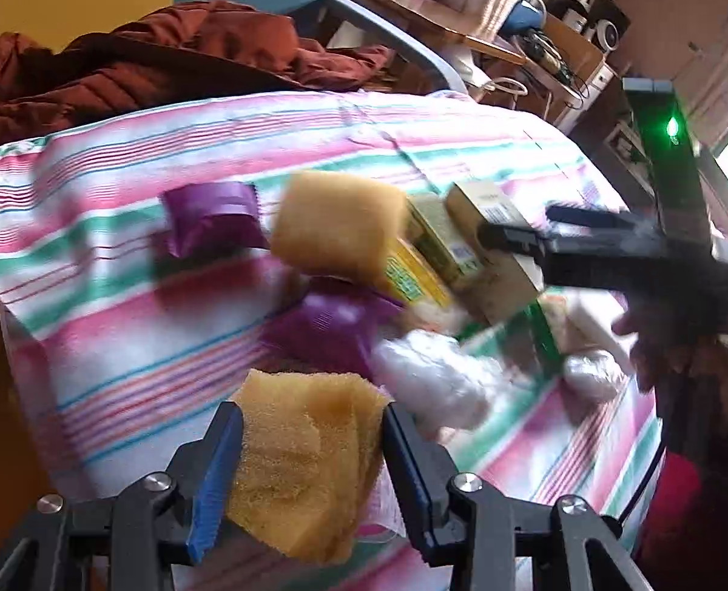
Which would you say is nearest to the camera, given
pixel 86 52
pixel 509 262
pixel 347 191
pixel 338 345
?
pixel 338 345

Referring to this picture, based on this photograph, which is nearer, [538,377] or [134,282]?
[134,282]

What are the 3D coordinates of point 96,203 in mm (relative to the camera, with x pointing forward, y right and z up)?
(190, -169, 63)

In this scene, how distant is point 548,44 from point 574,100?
338 mm

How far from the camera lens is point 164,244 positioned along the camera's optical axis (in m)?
0.197

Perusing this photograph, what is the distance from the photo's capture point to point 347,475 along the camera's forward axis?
105 millimetres

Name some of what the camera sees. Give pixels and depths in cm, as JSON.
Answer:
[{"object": "striped cloth", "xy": [125, 313], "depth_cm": 16.6}, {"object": "yellow sponge", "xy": [306, 470], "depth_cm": 10.4}, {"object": "rust-red jacket", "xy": [125, 70], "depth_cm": 28.8}]

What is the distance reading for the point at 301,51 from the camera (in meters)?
0.451

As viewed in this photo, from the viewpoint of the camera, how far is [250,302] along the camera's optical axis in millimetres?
201

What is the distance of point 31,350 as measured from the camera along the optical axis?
0.126 meters

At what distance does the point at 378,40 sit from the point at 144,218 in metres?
0.726

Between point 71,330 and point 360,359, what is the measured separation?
0.151m

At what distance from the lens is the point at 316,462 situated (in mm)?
106

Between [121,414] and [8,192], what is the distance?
0.198 m

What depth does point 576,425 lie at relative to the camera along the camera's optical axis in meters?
0.250

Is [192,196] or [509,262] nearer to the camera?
[192,196]

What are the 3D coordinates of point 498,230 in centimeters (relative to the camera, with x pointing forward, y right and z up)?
(21.3, 8.2, 3.9)

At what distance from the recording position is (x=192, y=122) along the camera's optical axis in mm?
266
